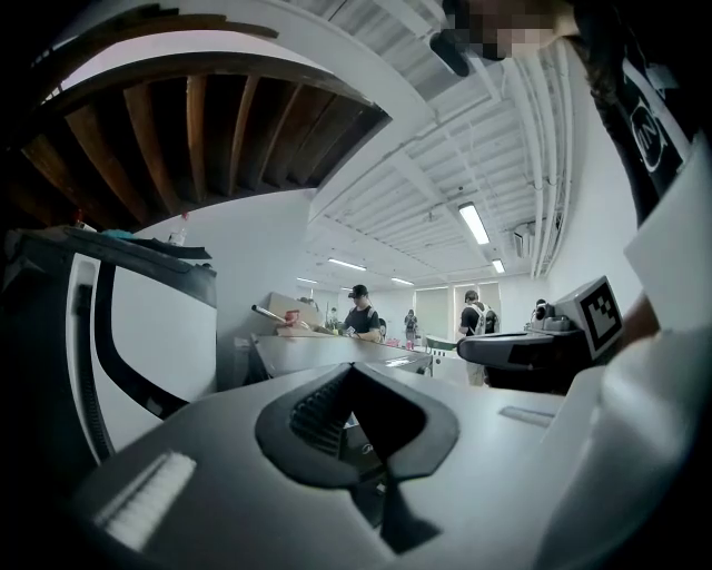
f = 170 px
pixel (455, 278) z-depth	417 centimeters.
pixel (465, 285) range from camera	406 centimeters.
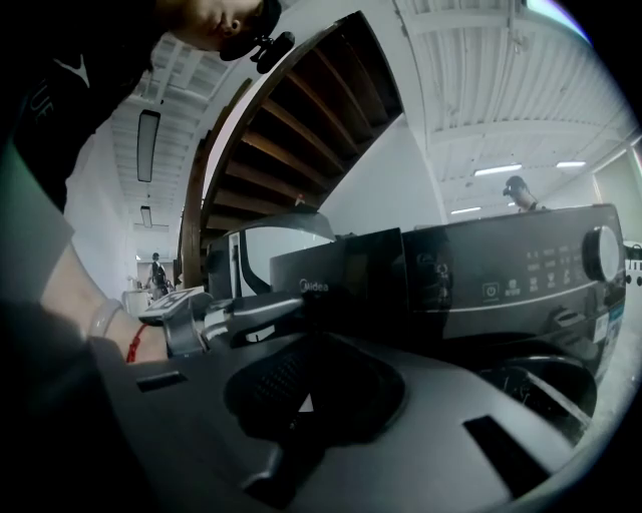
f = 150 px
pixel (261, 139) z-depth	97 centimeters.
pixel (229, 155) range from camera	88 centimeters.
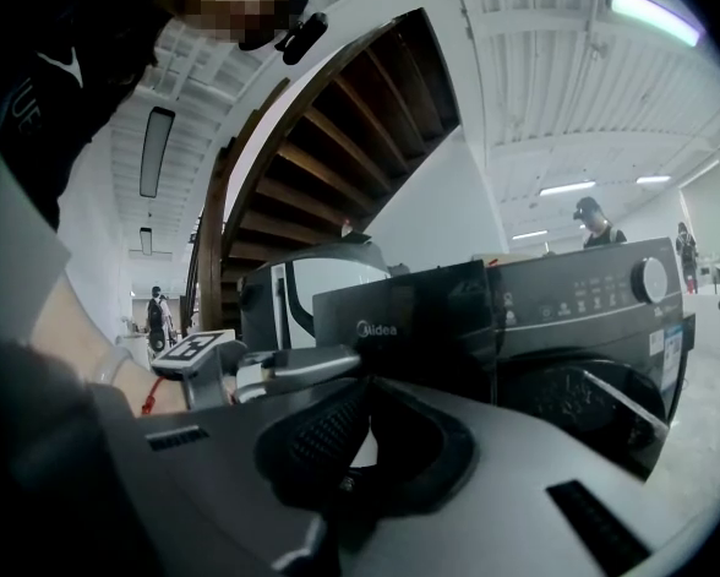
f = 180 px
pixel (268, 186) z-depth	112 centimeters.
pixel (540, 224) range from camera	296 centimeters.
